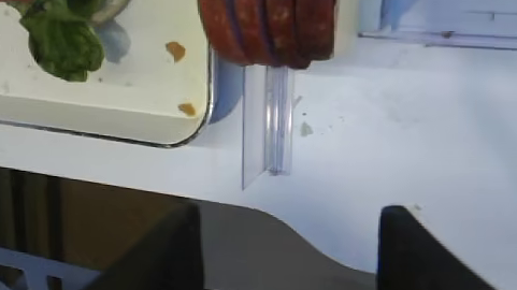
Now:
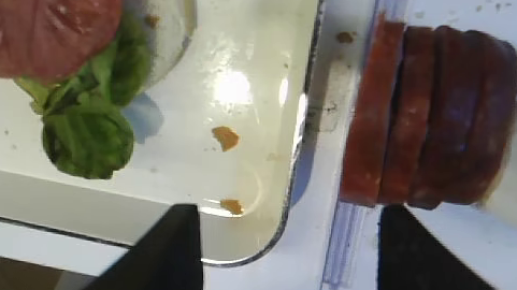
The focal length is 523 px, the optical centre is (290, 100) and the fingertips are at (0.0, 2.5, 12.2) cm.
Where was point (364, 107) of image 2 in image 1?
out of view
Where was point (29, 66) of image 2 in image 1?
out of view
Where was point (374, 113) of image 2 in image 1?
out of view
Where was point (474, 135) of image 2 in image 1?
out of view
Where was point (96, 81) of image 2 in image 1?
out of view
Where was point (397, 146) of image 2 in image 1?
out of view
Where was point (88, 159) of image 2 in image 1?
[62, 59]
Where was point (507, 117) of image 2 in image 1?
out of view
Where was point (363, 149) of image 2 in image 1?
out of view
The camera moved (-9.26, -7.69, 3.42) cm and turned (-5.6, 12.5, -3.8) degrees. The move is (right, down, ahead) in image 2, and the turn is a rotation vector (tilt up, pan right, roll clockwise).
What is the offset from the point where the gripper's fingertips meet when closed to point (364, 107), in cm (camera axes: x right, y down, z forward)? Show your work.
Same point in image 1: out of view, so can't triangulate
Depth by eye ≈ 15.1 cm
Right of the camera = (x - centre x) × depth / focal length = (364 - 290) × 15.1 / 523 = 2.1 cm
Down from the camera = (y - centre y) × depth / focal length = (107 - 100) × 15.1 / 523 = 0.2 cm
Offset = (right, down, depth) - fingertips = (2.1, 0.2, 15.1) - (0.0, 2.5, 12.2) = (2.1, -2.3, 2.9) cm
Between the fingers? no
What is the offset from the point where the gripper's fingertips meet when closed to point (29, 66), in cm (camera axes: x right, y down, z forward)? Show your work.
Same point in image 1: out of view, so can't triangulate
Depth by eye ≈ 18.8 cm
Right of the camera = (x - centre x) × depth / focal length = (29 - 290) × 18.8 / 523 = -9.4 cm
Down from the camera = (y - centre y) × depth / focal length = (66 - 100) × 18.8 / 523 = -1.2 cm
Offset = (right, down, depth) - fingertips = (-9.4, -1.2, 18.8) - (0.0, 2.5, 12.2) = (-9.4, -3.7, 6.6) cm
Between the fingers? no
